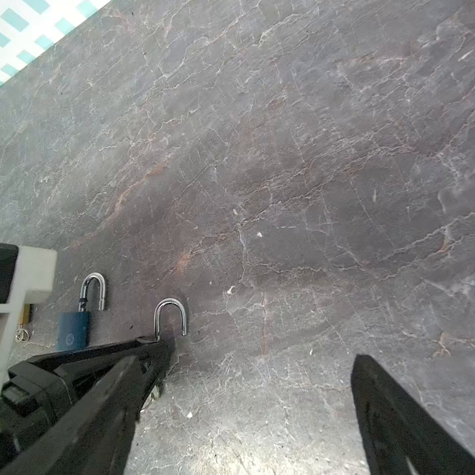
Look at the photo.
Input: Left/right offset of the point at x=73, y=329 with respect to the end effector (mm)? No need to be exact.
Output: 171 mm to the left
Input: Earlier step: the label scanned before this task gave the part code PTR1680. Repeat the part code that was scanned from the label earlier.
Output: The part code is PTR1680.
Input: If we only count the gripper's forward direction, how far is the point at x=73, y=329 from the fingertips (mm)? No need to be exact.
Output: about 139 mm
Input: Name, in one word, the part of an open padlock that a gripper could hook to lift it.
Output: Shackle
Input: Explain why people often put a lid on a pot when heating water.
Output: A lid keeps heat in, so the water boils sooner.
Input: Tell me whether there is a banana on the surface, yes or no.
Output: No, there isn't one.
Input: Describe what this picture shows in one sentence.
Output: A dark, marbled surface with light veins is seen from above, with open padlocks and black and white objects at the lower left and dark gripper fingers at the bottom edge.
